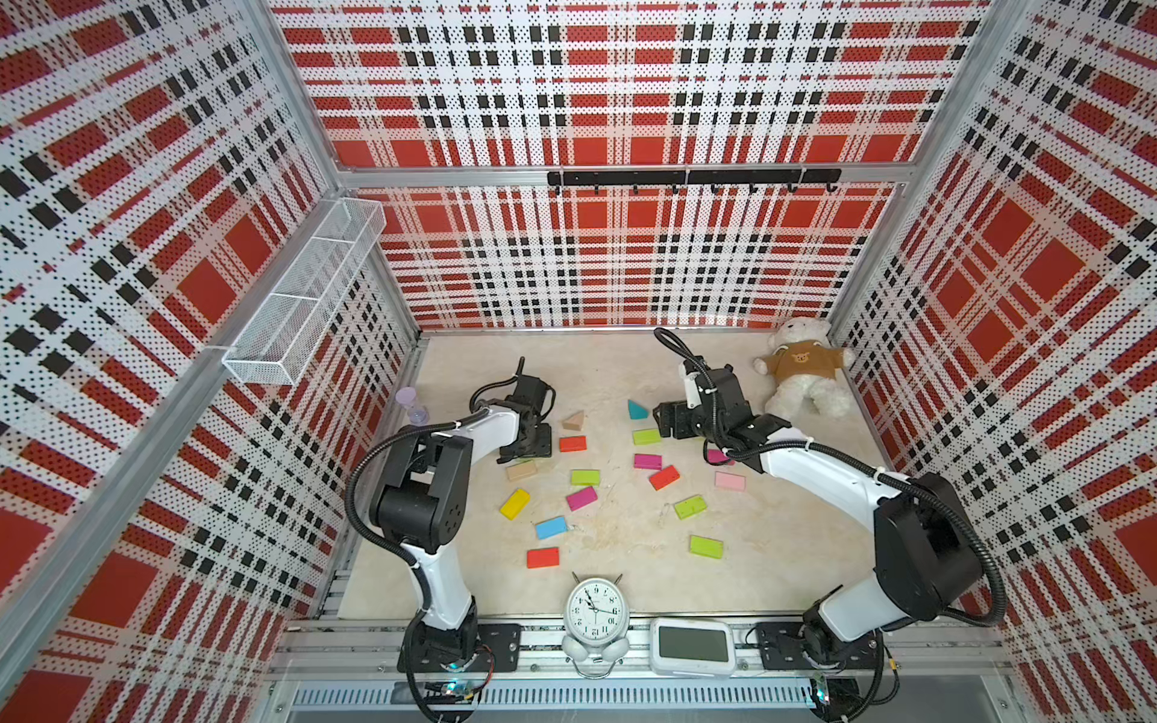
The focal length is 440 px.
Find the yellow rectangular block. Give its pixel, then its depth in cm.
(519, 499), 91.6 cm
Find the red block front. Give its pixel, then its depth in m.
(542, 558), 0.848 m
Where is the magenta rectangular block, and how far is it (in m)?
(577, 500), 0.919 m
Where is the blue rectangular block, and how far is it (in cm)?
(555, 526), 88.4 cm
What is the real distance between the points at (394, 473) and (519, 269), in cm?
72.6
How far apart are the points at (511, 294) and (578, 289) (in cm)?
18.5
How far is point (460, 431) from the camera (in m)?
0.57
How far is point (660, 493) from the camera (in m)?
0.93
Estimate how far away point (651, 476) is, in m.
0.95
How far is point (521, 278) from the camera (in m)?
1.16
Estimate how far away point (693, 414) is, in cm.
78.4
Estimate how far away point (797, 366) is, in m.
1.07
